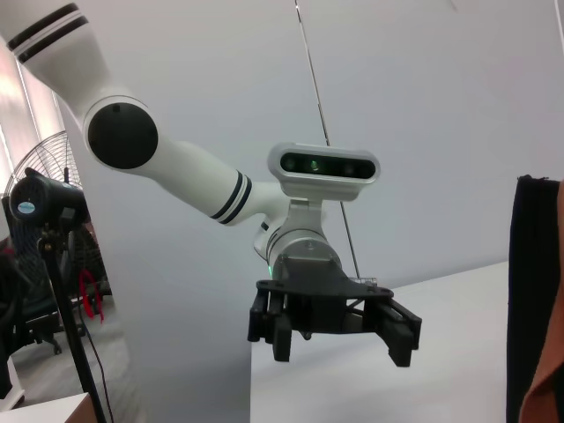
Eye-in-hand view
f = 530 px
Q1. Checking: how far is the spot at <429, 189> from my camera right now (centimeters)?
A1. Around 88.1 centimeters.

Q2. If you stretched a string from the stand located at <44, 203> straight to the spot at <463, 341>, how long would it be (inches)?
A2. I get 51.7 inches.

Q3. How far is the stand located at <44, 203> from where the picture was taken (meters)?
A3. Maybe 1.552 meters.

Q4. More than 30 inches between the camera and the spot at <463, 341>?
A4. no

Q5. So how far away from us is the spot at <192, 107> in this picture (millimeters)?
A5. 856 millimeters or so.

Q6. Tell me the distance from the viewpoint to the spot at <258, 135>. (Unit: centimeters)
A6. Looks like 86.3 centimeters.

